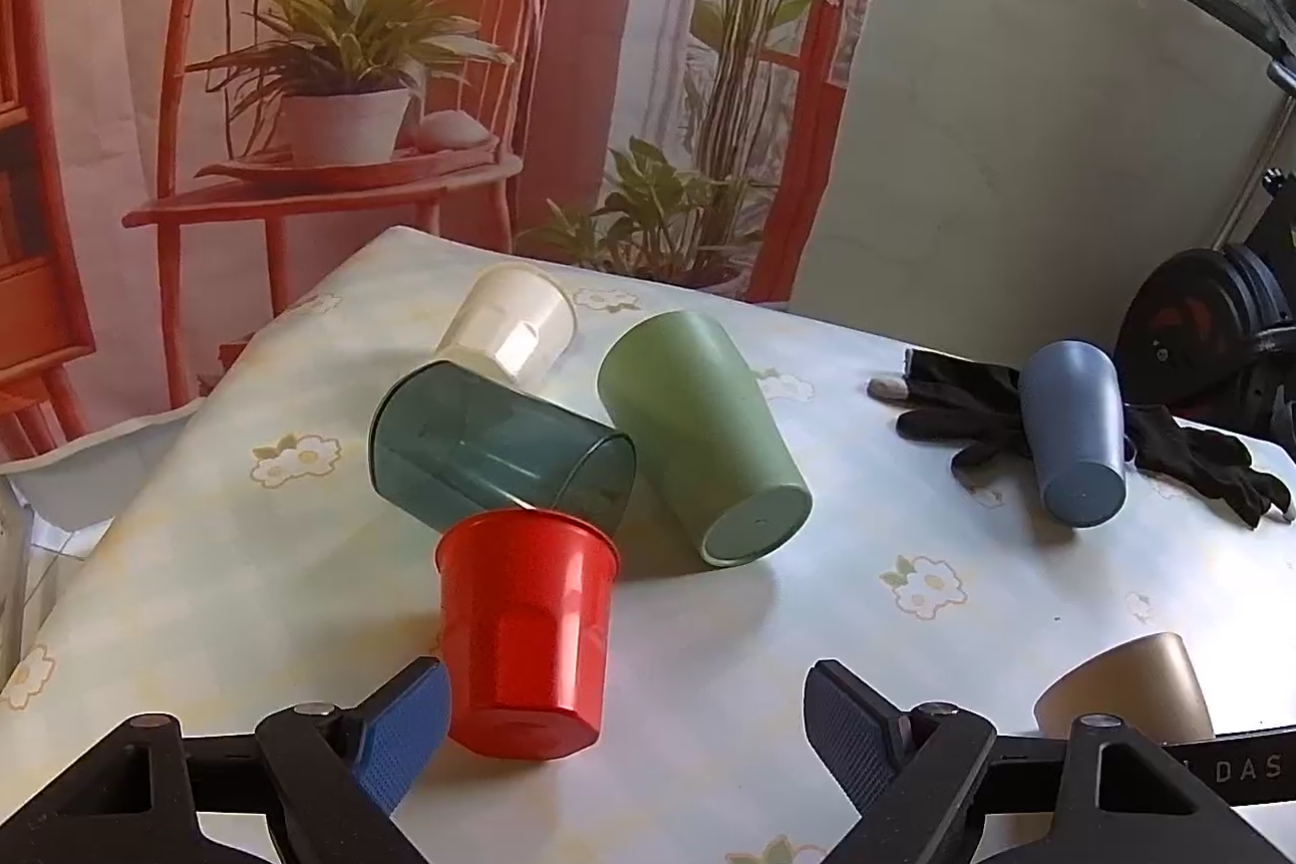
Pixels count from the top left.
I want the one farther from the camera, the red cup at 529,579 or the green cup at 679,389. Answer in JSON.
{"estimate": "green cup"}
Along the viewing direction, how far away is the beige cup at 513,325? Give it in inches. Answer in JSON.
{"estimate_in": 13.8}
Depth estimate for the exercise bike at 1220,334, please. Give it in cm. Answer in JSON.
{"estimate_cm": 97.7}
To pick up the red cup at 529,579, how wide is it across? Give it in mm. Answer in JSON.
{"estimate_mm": 52}
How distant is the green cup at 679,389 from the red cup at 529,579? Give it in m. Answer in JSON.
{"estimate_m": 0.124}
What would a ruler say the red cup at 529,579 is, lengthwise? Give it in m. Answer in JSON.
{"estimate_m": 0.080}
